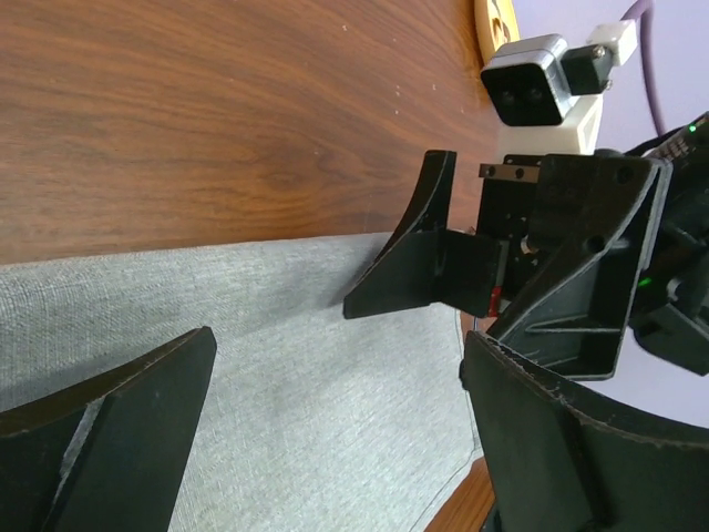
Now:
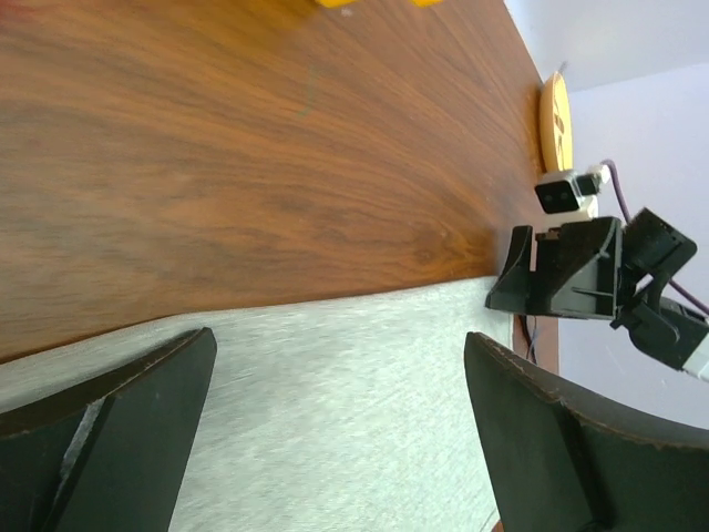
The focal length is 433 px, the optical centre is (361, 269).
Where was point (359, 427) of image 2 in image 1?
hidden
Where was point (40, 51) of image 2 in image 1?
out of view
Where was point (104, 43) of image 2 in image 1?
out of view
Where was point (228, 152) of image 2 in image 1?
out of view
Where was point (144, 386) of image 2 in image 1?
on the gripper
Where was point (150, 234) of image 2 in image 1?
out of view
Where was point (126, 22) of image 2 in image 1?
out of view
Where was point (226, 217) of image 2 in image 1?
out of view
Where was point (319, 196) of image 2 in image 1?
[30, 94]
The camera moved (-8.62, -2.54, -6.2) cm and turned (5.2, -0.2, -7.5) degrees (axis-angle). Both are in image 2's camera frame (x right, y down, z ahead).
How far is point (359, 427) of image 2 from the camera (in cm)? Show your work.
Same point in image 1: hidden, so can't triangulate
Depth ≈ 23.8 cm
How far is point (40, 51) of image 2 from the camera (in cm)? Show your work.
Same point in image 1: out of view, so can't triangulate
Depth ≈ 11.7 cm
